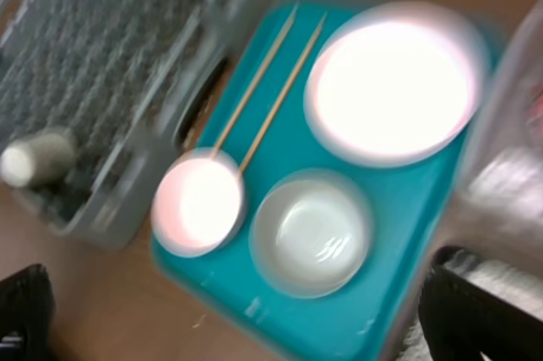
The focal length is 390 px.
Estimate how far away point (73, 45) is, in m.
0.72
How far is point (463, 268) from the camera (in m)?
0.37
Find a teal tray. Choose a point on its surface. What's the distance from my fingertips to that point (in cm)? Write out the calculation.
Where the fingertips would meet: pixel (233, 287), depth: about 9.5 cm
Teal tray: pixel (330, 327), depth: about 40.3 cm
Forward = object depth - fingertip depth = 40.3 - 9.5 = 30.8 cm
Right of the fingertips: about 10.2 cm
Down from the fingertips: about 15.6 cm
Distance = sqrt(forward^2 + right^2 + down^2) = sqrt(30.8^2 + 10.2^2 + 15.6^2) = 36.0 cm
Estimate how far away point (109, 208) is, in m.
0.49
